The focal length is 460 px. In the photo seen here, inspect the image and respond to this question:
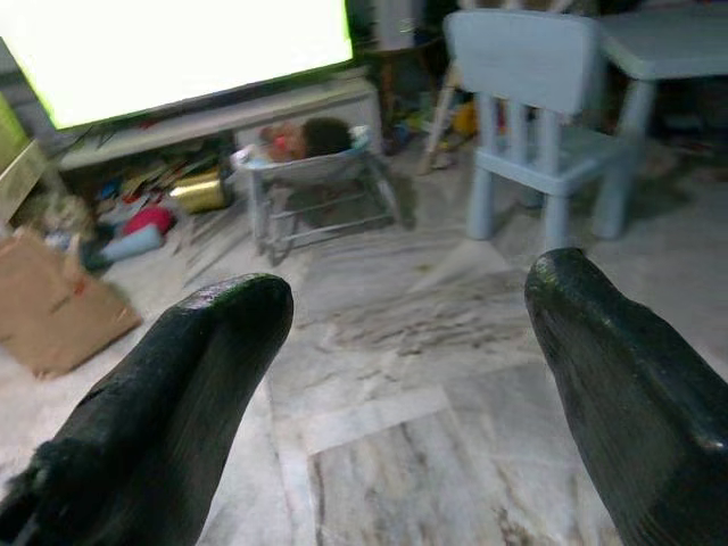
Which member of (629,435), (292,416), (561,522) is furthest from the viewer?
(292,416)

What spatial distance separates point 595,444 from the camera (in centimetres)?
7.7

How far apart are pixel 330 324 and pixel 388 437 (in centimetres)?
34.5

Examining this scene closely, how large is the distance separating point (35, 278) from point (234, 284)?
1.243 meters

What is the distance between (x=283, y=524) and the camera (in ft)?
2.706

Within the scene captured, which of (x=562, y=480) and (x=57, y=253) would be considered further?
(x=57, y=253)

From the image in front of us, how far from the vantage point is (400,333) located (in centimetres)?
112.2

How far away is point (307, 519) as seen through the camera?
826 millimetres

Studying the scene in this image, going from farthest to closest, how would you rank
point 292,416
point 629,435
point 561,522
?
1. point 292,416
2. point 561,522
3. point 629,435

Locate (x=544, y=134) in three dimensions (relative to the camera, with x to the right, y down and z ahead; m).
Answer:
(0.397, -0.293, 1.024)

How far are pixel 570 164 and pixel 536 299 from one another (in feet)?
3.703

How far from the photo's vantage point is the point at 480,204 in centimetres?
130.6

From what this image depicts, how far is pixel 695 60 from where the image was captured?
1.085 meters

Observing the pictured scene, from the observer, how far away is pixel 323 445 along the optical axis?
0.925m

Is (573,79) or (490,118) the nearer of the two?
(573,79)

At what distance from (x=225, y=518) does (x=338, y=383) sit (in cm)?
33.7

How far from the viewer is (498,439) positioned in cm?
89.1

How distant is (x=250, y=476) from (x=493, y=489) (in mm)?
457

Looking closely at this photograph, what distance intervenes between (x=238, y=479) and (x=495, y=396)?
540 millimetres

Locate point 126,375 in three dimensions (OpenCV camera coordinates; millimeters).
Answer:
(-32, 14, 61)

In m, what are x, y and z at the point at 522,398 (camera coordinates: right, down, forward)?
(0.323, 0.269, 0.948)

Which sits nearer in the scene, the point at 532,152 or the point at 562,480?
the point at 562,480

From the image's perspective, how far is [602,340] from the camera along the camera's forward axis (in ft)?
0.243
